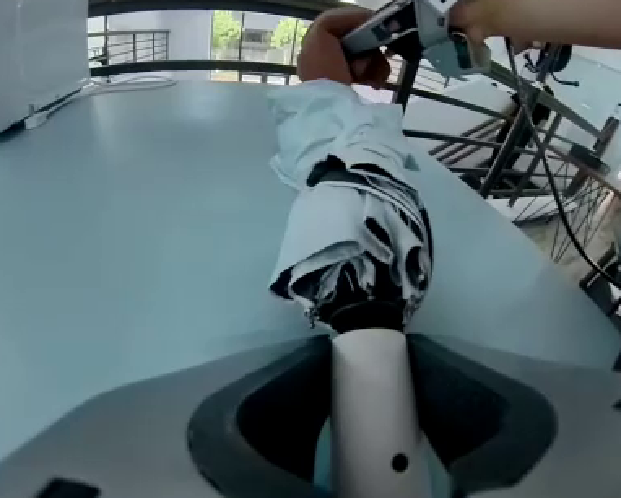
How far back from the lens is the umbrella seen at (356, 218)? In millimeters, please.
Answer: 97 millimeters
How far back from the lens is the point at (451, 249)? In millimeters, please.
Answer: 172 millimeters
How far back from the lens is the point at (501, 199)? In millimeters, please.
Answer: 1623 millimeters
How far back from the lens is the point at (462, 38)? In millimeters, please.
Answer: 164 millimeters
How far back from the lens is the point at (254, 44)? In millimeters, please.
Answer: 4374 millimeters
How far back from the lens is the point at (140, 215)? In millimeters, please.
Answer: 174 millimeters
